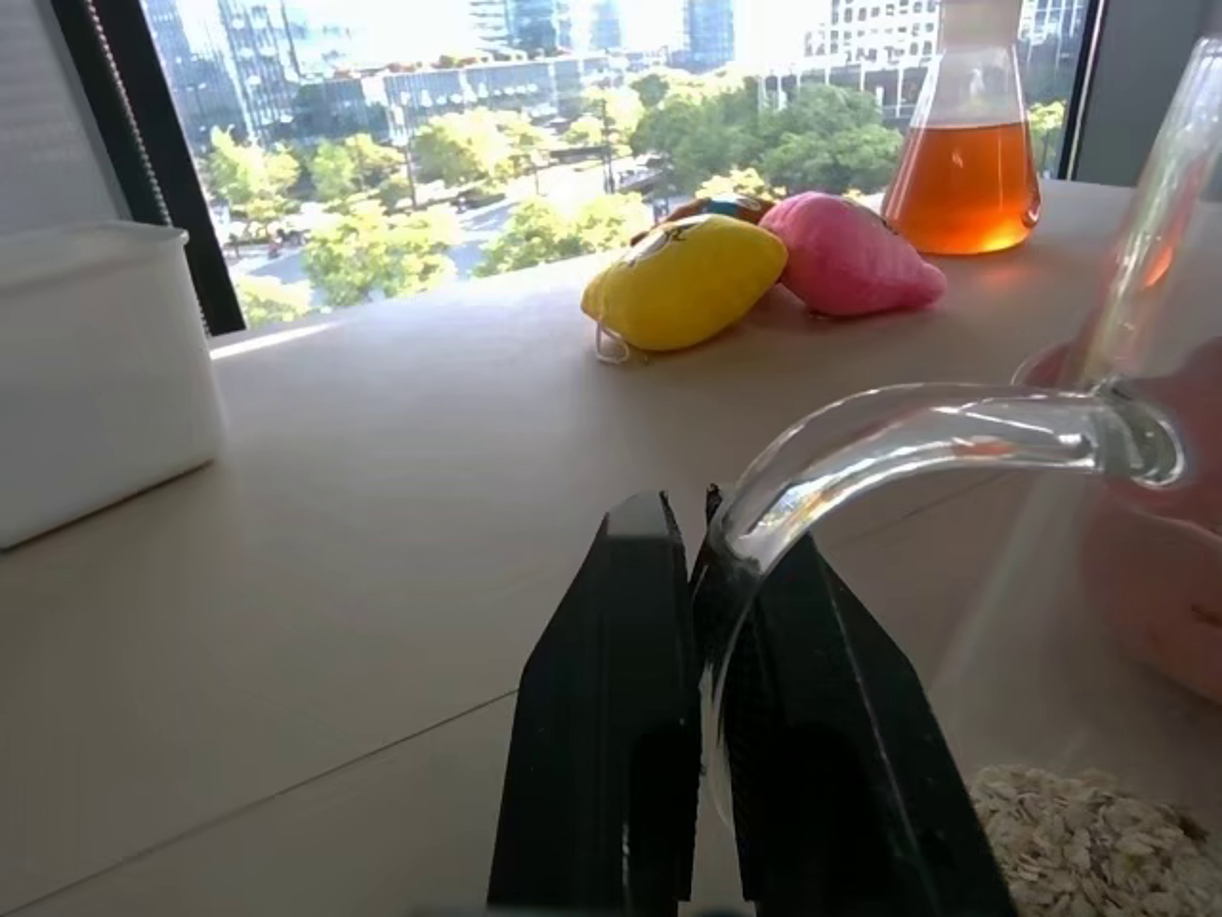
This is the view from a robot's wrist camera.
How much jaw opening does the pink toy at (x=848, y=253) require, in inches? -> 2.3
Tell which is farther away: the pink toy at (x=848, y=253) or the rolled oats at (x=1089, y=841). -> pink toy
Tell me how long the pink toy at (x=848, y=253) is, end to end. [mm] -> 91
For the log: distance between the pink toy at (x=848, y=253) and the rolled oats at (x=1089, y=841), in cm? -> 31.7
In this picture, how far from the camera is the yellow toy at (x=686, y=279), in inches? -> 15.6
